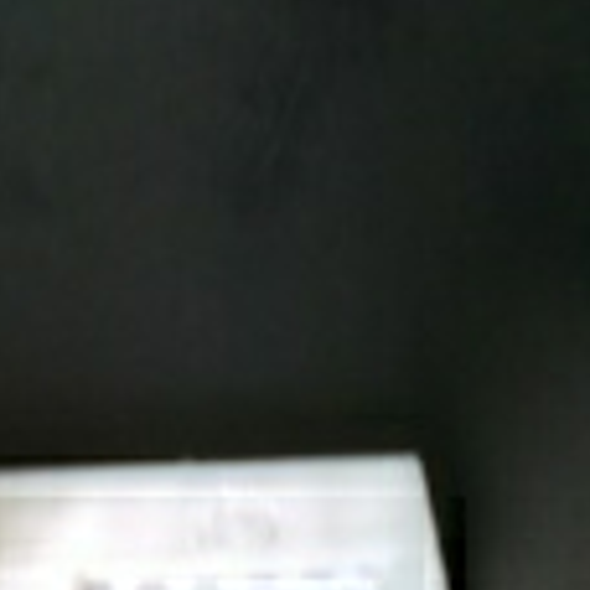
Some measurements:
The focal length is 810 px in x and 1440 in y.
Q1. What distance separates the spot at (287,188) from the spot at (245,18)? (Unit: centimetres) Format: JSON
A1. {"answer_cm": 1.1}

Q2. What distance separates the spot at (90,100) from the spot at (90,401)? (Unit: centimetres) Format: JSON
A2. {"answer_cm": 1.8}

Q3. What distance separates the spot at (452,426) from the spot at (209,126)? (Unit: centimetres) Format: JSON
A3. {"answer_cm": 3.2}

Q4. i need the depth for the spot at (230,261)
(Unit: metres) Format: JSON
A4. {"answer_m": 0.087}

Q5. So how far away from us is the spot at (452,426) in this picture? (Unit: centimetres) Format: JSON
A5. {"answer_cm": 9.0}

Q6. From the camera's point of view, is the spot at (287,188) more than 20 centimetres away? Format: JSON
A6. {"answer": false}

